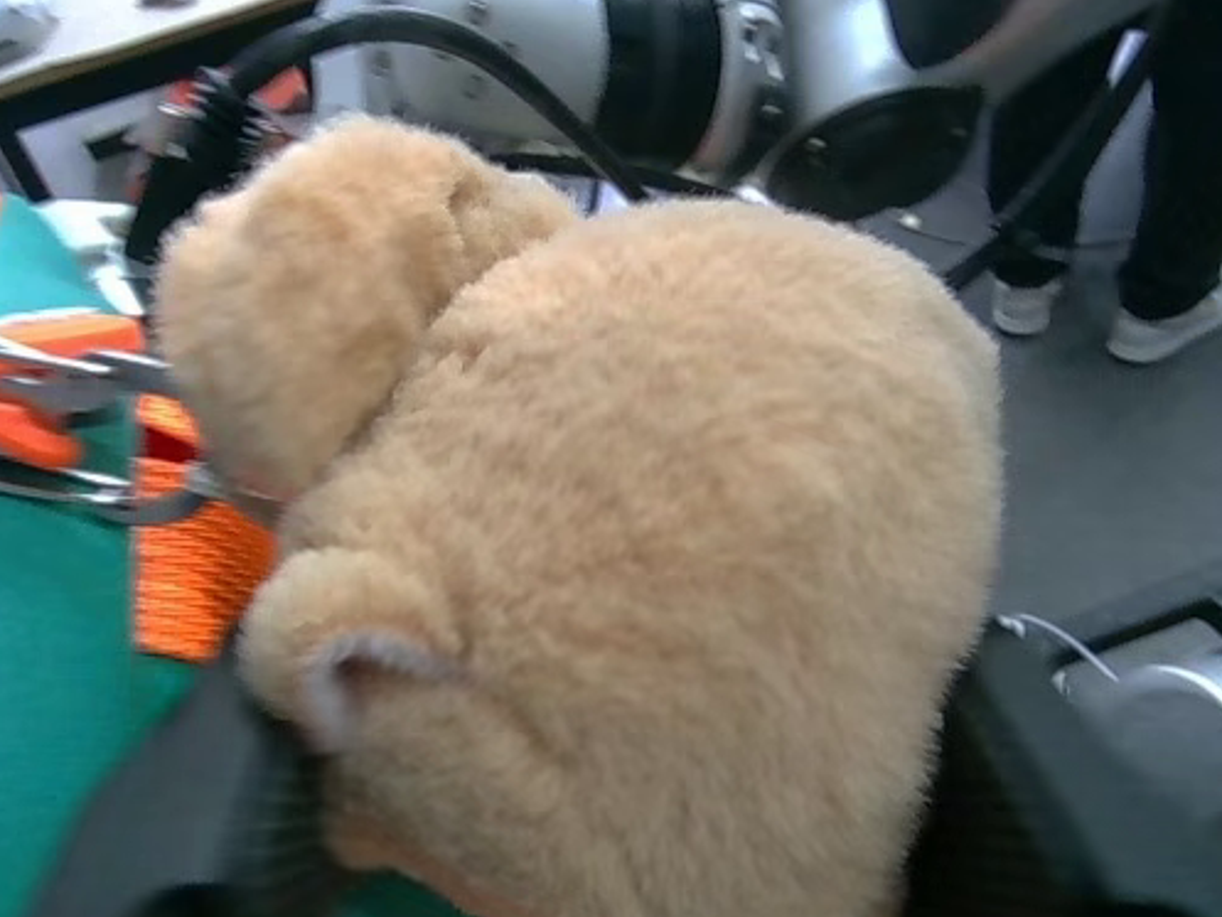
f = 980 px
Planning a pinch grasp on the plush toy: how wide is it? (in centimeters) Round it. Tell me briefly.
Roughly 6 centimeters.
Can you tell how far the plush toy is from the camera? (in centimeters) Round it. Tell me briefly.
Roughly 7 centimeters.
